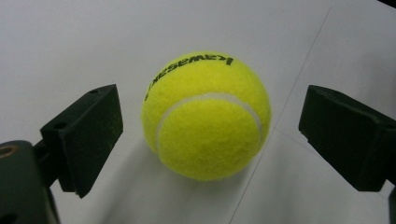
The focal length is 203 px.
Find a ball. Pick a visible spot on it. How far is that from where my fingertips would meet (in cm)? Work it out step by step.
Where the fingertips would meet: pixel (206, 103), depth ≈ 10.8 cm
Ball: pixel (208, 114), depth ≈ 7.8 cm
Forward = object depth − fingertip depth = 7.8 − 10.8 = -3.0 cm
Right of the fingertips ≈ -0.1 cm
Down from the fingertips ≈ 0.6 cm
Total distance = √(forward² + right² + down²) = √((-3.0)² + (-0.1)² + 0.6²) = 3.1 cm
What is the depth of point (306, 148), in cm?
15.0
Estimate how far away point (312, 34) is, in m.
0.212
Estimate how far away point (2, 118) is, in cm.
12.4
